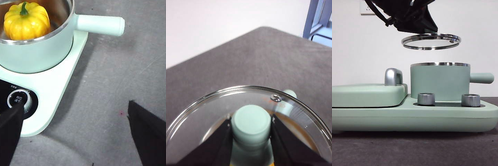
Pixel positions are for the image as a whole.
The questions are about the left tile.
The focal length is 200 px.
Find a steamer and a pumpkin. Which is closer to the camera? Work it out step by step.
Steamer: pixel (32, 54), depth ≈ 29.3 cm
Pumpkin: pixel (26, 21), depth ≈ 33.6 cm
Depths: 29.3 < 33.6
Closer: steamer
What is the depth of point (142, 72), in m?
0.408
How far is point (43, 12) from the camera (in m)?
0.351
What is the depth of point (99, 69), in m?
0.410
